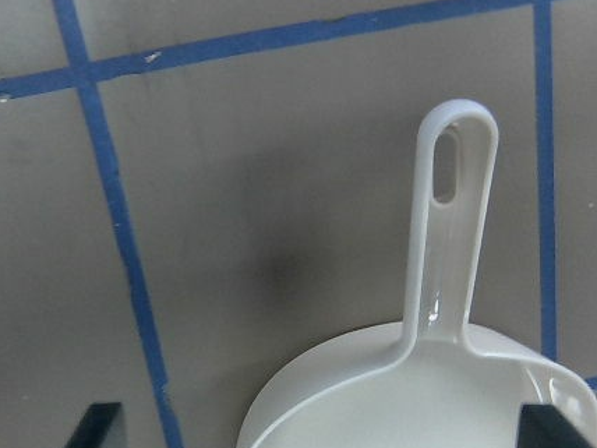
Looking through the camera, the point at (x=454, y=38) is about 34.4 cm away.
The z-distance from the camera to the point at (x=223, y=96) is 32.9 cm.
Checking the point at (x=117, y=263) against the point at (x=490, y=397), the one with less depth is the point at (x=117, y=263).
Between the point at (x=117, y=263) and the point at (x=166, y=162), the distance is 6.0 cm.
